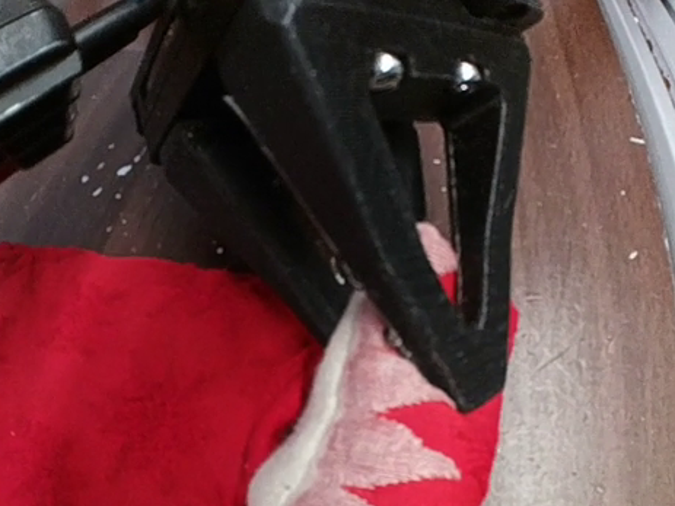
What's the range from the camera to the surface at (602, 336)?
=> About 0.118m.
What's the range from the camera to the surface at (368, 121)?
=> About 0.072m.
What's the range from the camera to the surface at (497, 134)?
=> About 0.092m.
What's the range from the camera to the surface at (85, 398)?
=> About 0.107m.
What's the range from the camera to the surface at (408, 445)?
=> About 0.074m.
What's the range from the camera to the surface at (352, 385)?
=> About 0.083m.
